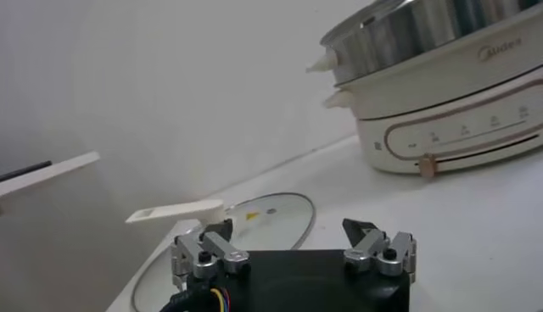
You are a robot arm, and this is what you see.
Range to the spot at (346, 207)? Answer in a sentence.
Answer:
The camera is 369 millimeters from the spot at (346, 207).
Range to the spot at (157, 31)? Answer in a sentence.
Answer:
The camera is 692 millimeters from the spot at (157, 31).
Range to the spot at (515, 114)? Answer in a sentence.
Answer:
The camera is 279 millimeters from the spot at (515, 114).
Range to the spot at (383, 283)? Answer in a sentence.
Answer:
The camera is 136 millimeters from the spot at (383, 283).
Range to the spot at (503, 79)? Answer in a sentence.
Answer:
The camera is 272 millimeters from the spot at (503, 79).
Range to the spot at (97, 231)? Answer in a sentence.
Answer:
The camera is 817 millimeters from the spot at (97, 231).
